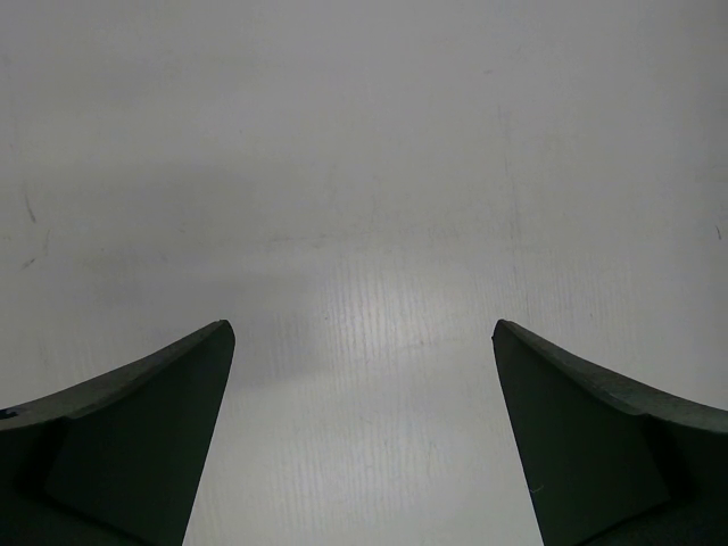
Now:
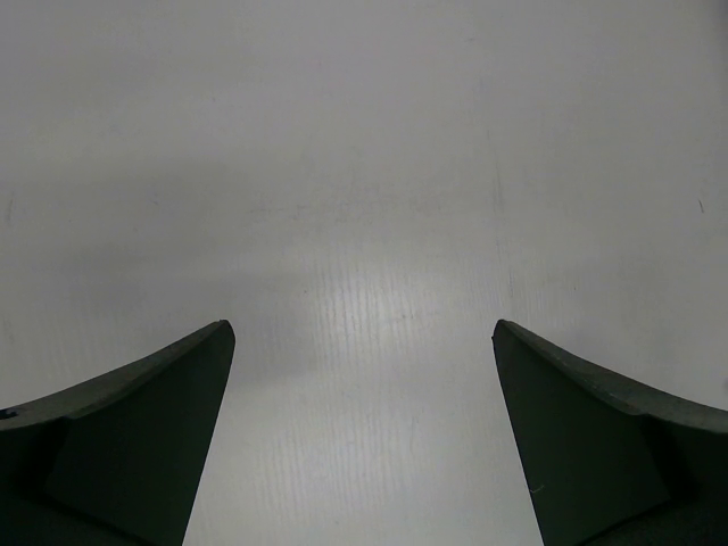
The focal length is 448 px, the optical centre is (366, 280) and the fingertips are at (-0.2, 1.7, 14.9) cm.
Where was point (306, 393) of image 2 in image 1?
[326, 417]
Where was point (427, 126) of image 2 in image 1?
[445, 155]
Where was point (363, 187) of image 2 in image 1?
[383, 214]
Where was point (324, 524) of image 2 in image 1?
out of view
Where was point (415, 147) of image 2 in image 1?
[434, 175]
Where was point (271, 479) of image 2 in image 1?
[290, 502]
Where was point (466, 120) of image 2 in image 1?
[484, 148]
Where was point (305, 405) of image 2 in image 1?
[324, 428]
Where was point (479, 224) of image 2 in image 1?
[496, 252]
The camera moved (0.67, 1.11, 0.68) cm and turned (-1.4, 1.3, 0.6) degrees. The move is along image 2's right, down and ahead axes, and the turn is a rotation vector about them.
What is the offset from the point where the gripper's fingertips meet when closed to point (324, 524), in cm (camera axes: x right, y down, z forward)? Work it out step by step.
Match in image 1: out of view, so can't triangulate
Depth by eye: about 30.3 cm
Right of the camera: about -2.9 cm
Down from the camera: about 16.7 cm
Offset = (right, down, depth) - fingertips = (-2.9, 16.7, 30.3) - (-0.2, 1.7, 14.9) = (-2.7, 15.0, 15.4) cm
Would closing now pinch that exact spot? no
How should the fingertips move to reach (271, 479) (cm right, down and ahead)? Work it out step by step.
Match in image 1: (290, 502)
Lens distortion: small
Without the rotation = (290, 502) rotated by (1.4, -1.3, -0.6) degrees = (283, 490)
Disparity in x = 283 - 271 = 12 px
Pixels from centre = 283 - 366 = -83 px
Depth = (focal length * move right - pixels from centre * move ahead) / disparity = (448 * 0.67 - (-83) * 0.68) / 12 = (300.16 - (-56.44)) / 12 = 356.6 / 12 = 29.7 cm
Right of the camera = (x - centre x) * depth / focal length = (271 - 366) * 29.7 / 448 = -6.3 cm
Down from the camera = (y - centre y) * depth / focal length = (479 - 280) * 29.7 / 448 = 13.2 cm
Offset = (right, down, depth) - fingertips = (-6.3, 13.2, 29.7) - (-0.2, 1.7, 14.9) = (-6.1, 11.5, 14.8) cm
Would closing now pinch that exact spot? no
